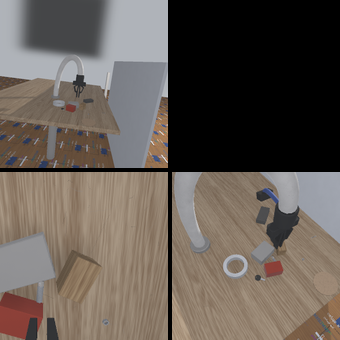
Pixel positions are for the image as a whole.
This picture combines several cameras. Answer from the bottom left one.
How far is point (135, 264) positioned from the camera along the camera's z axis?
291mm

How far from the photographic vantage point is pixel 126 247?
0.918 ft

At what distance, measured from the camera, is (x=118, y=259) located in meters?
0.282

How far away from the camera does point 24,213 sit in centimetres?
23.0

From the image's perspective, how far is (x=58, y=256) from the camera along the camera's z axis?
10.12 inches

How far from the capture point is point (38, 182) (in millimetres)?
225

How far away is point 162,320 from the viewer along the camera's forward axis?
0.331 metres

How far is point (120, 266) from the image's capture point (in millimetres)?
286

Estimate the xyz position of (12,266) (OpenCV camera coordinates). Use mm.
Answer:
(-98, 14, 203)

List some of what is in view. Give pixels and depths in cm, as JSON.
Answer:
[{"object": "block", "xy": [77, 277], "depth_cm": 22.2}, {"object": "battery", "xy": [40, 291], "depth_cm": 25.3}]
